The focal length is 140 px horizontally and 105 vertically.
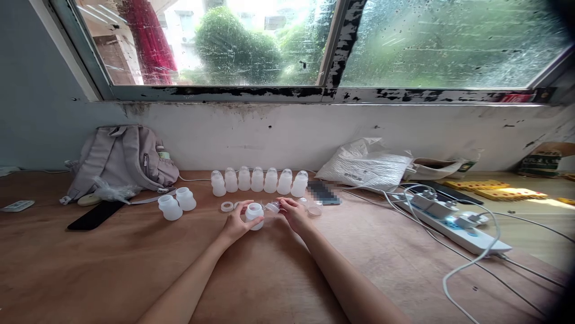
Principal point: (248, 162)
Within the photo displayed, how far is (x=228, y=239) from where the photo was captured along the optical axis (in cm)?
31.5

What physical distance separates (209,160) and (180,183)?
0.626ft

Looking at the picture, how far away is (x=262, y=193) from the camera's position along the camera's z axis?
0.57 metres

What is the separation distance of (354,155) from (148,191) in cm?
93.2

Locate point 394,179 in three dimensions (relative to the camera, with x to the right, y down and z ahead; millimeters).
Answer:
(542, 85, 529)

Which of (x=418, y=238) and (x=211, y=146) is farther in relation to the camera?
(x=211, y=146)

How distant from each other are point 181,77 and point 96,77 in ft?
20.34

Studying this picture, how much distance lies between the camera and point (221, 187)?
534 millimetres

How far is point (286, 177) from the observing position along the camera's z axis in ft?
1.71

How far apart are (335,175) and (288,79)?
1.805 ft

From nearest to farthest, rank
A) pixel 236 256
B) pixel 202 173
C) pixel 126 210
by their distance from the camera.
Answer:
pixel 236 256, pixel 126 210, pixel 202 173

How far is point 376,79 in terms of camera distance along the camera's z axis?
0.59m

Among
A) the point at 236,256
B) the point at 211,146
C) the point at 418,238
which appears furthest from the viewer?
the point at 211,146

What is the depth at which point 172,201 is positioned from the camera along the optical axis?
0.42m

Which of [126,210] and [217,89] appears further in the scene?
[217,89]

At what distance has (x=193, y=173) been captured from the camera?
2.506 ft

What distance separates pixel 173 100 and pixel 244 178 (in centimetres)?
52.5

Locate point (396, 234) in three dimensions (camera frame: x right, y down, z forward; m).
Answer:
(0.411, 0.265, 0.395)

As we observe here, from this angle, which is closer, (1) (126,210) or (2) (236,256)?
(2) (236,256)

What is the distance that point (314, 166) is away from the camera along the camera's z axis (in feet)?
2.40

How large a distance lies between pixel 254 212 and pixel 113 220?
0.46 meters

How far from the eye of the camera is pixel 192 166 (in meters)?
0.74

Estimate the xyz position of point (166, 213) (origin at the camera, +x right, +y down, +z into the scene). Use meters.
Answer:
(-0.246, 0.200, 0.428)
